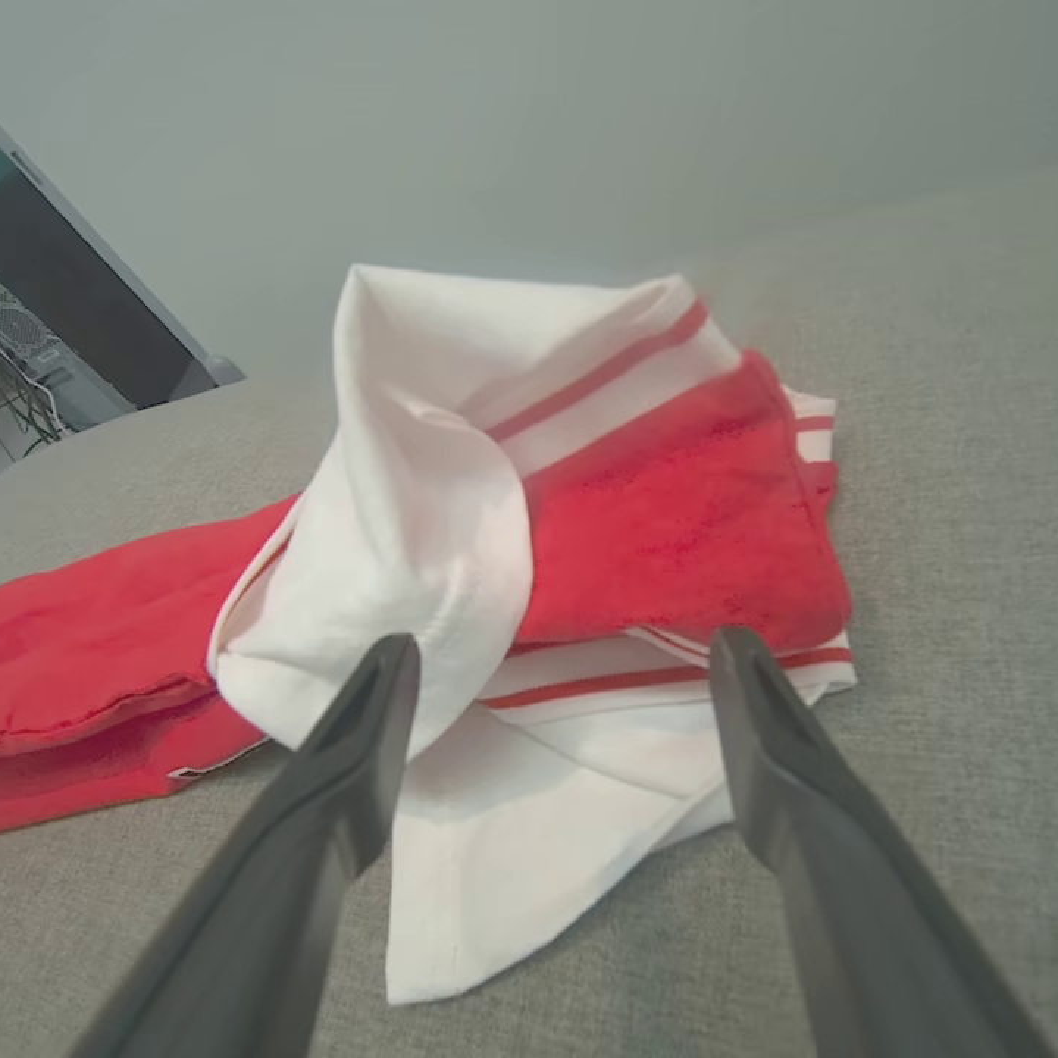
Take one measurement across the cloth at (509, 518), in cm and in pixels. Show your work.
True size ≈ 12.5 cm
Edges: (373, 269), (684, 836)
Apparent size = √((684 − 373)² + (836 − 269)²) = 647 px
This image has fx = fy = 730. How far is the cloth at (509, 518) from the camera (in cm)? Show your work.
Distance = focal length × true size ÷ apparent size = 730 × 12.5 ÷ 647 = 14.1 cm
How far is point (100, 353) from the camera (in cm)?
112.6
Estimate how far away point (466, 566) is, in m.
0.133
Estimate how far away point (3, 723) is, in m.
0.220
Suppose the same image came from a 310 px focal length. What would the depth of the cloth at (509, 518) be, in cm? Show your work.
Distance = focal length × true size ÷ apparent size = 310 × 12.5 ÷ 647 = 6.0 cm
